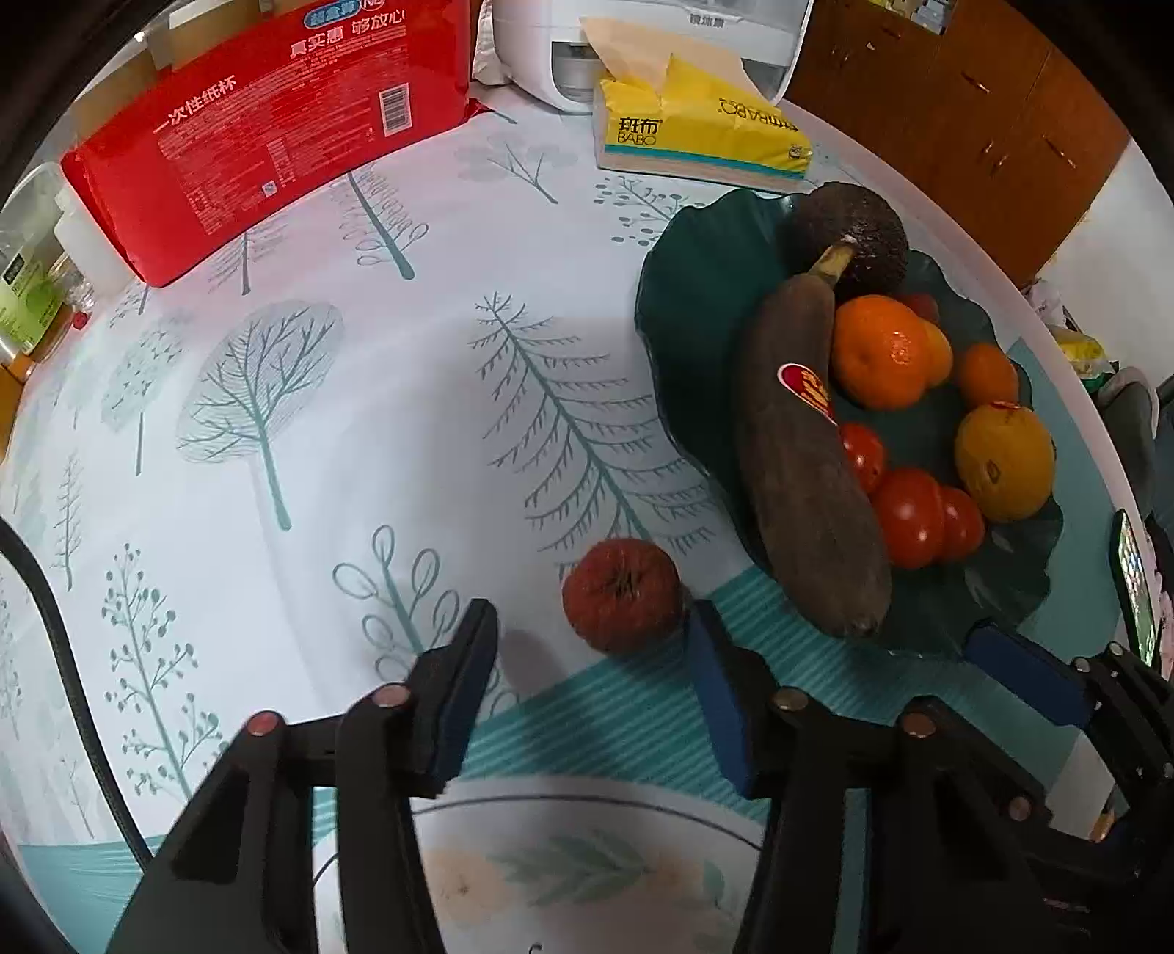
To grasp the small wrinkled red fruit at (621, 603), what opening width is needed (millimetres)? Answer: The small wrinkled red fruit at (621, 603): about 31 mm.
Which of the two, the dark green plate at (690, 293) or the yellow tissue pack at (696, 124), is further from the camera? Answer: The yellow tissue pack is the more distant one.
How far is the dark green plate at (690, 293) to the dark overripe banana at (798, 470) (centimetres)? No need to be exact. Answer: Roughly 9 cm in a straight line.
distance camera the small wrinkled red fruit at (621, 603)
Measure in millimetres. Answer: Approximately 109 mm.
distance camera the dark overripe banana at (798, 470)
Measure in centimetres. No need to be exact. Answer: It's roughly 10 cm from the lens.
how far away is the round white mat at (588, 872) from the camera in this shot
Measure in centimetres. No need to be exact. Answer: It's 10 cm away.
